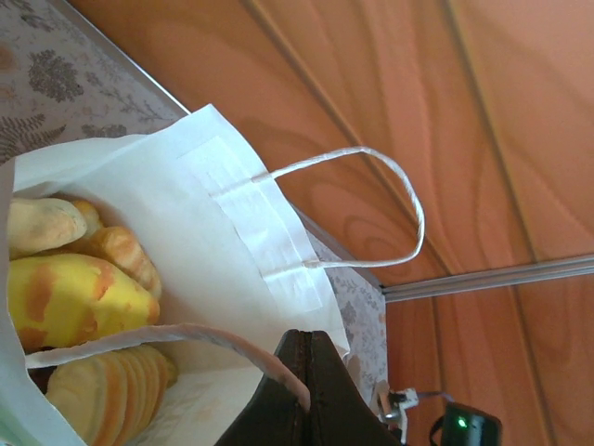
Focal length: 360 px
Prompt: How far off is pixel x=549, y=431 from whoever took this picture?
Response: ~0.73 m

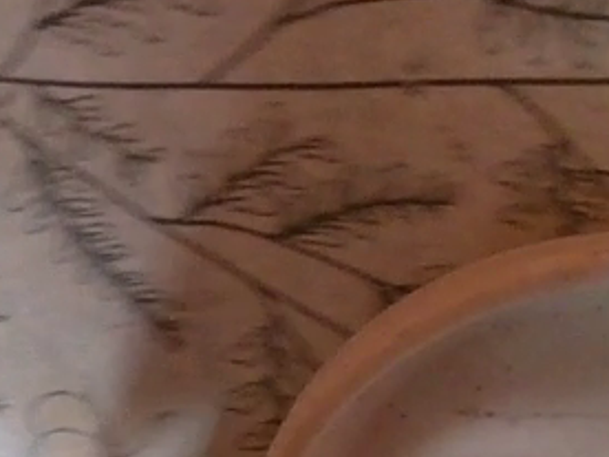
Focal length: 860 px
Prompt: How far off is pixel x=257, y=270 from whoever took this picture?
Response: ~0.09 m

